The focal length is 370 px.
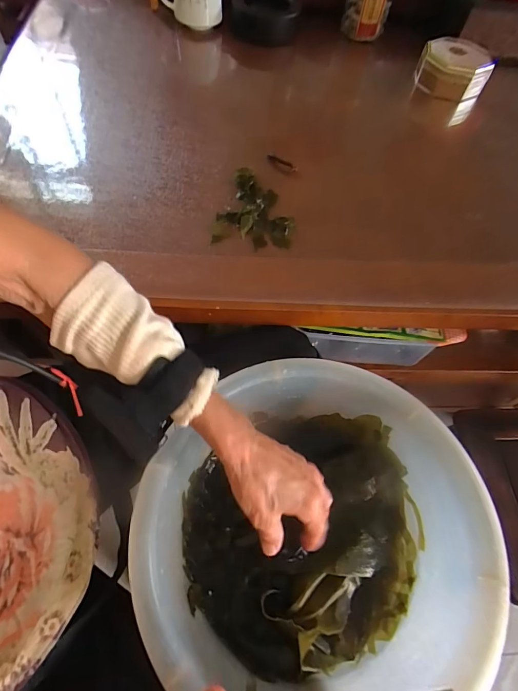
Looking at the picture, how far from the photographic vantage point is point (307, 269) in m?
0.450

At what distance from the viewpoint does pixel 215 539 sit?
400mm

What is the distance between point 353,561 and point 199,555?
16.1 centimetres

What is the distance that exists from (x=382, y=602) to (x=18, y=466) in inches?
14.84

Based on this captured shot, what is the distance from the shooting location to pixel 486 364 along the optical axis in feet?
2.128

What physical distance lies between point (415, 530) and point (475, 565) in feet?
0.275

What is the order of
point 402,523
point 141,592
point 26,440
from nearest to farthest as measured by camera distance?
1. point 141,592
2. point 26,440
3. point 402,523

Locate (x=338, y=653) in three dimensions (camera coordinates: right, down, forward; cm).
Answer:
(7.7, 29.7, 36.2)

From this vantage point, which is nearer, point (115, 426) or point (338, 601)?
point (115, 426)

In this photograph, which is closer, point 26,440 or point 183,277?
point 26,440

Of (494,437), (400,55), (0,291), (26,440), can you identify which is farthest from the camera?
(400,55)

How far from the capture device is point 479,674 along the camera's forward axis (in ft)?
0.937

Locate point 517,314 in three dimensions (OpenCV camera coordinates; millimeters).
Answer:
(316, -37, 458)

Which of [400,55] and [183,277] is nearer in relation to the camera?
[183,277]

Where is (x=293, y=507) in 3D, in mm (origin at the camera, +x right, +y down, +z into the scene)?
(28, 133, 306)

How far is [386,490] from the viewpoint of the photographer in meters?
0.426

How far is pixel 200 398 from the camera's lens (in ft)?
0.931

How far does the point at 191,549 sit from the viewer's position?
394mm

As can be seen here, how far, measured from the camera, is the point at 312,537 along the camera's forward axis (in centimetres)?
33.5

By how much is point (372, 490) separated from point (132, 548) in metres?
0.263

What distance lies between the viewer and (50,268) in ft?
0.835

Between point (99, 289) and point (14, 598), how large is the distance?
243mm

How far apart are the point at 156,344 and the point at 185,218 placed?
10.34 inches
